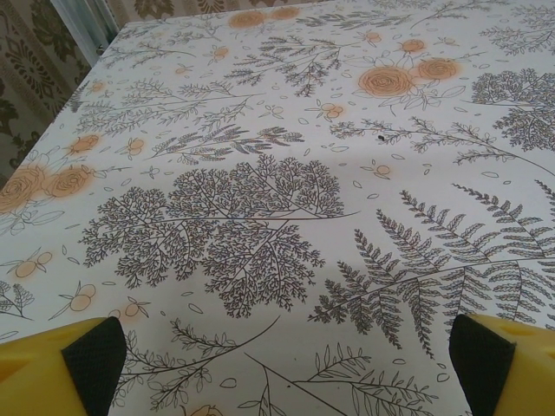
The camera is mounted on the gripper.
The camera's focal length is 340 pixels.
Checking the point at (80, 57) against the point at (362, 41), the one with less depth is the point at (362, 41).
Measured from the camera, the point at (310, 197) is 19.9cm away.
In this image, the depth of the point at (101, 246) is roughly 19.7cm.
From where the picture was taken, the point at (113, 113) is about 28.1cm away.
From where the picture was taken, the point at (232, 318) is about 16.0cm away.
